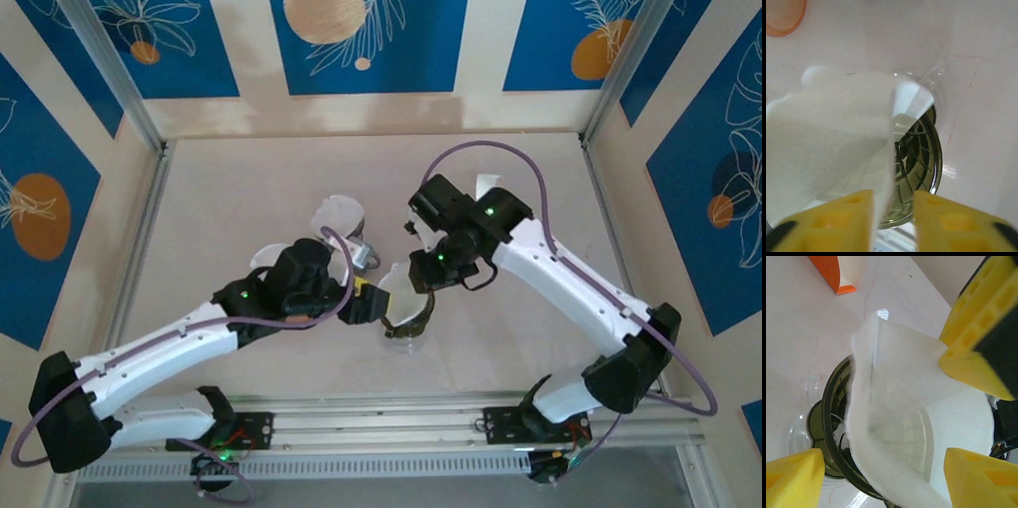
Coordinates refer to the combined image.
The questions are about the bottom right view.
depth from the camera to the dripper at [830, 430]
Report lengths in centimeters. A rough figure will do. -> 12
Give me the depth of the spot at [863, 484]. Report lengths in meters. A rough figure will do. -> 0.11
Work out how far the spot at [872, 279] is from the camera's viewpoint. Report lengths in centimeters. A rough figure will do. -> 46
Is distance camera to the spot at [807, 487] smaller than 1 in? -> no
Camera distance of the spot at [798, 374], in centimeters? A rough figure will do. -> 29
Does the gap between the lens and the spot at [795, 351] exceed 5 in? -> yes
